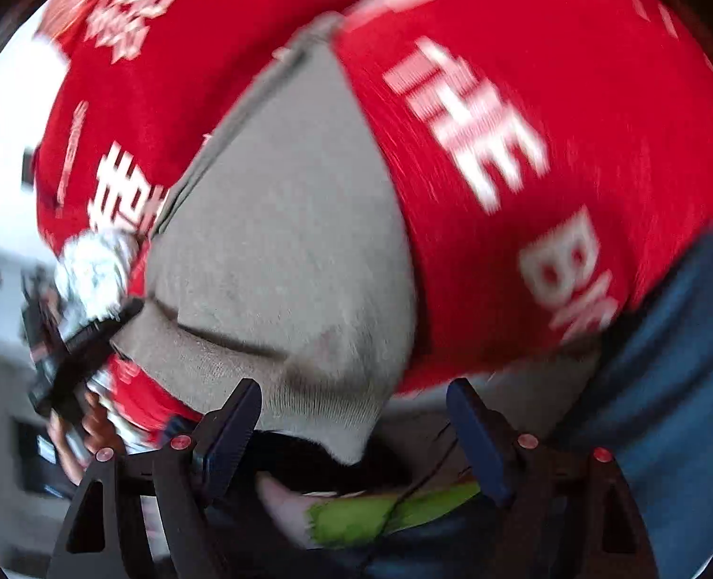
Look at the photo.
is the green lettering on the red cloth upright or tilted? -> tilted, but the lettering is white
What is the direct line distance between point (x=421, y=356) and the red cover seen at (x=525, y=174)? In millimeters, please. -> About 103 millimetres
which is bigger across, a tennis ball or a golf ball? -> a tennis ball
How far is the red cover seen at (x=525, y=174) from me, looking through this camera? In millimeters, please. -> About 99 millimetres
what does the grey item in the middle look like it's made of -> knitted fabric
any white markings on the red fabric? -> Yes, it has white lettering and characters on it.
